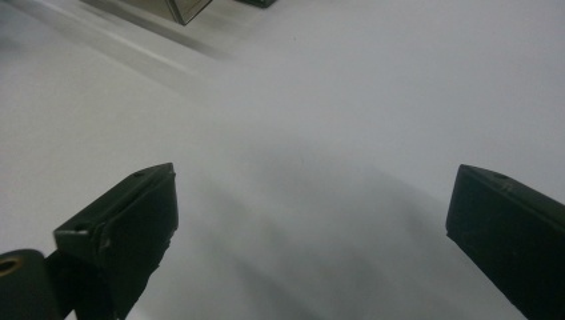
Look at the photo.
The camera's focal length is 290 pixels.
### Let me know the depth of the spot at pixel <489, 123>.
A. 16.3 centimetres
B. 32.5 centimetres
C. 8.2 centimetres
A.

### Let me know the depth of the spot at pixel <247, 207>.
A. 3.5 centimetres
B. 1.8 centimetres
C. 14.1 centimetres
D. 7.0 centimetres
C.

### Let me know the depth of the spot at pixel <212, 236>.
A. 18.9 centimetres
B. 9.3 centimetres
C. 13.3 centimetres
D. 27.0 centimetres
C.

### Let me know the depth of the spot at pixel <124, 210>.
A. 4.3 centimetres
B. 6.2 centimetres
B.

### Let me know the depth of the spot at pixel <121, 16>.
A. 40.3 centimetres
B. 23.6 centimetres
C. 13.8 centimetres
B.

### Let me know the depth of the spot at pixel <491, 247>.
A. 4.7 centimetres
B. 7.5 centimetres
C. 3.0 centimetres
B.

